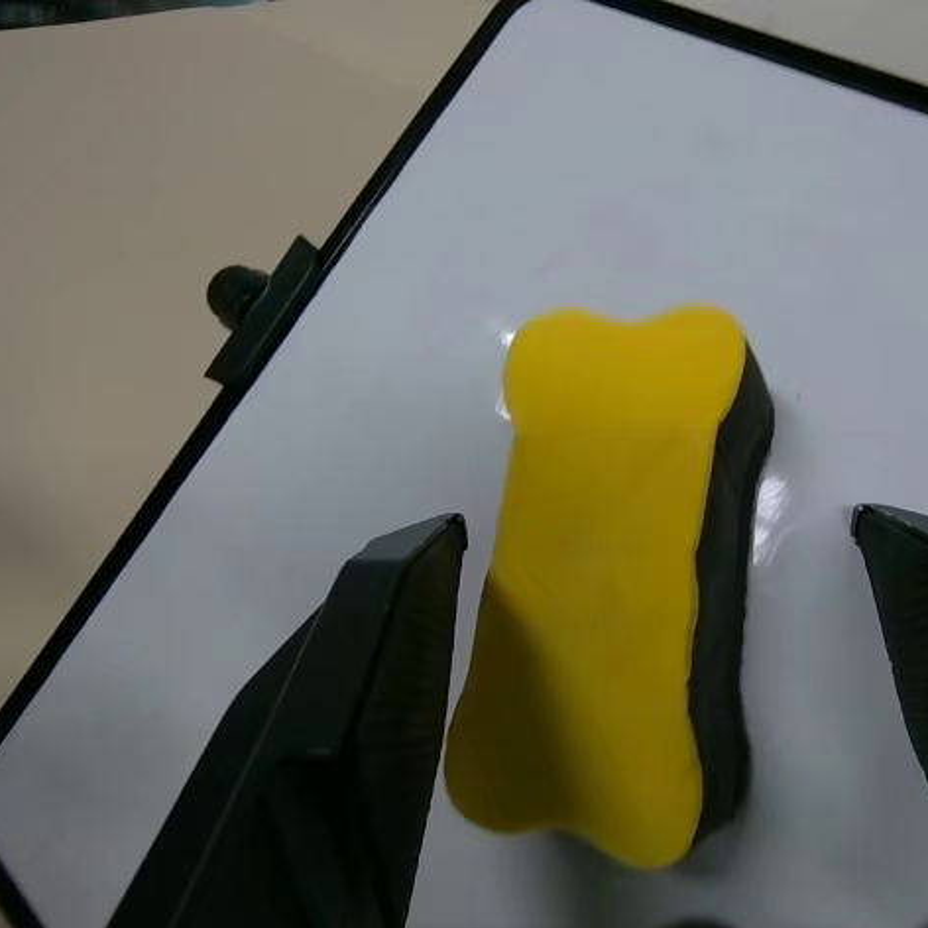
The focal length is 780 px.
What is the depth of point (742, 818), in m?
0.104
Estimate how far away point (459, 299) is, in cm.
14.4
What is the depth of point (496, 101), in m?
0.156
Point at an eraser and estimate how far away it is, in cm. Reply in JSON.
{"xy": [610, 651], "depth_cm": 9.6}
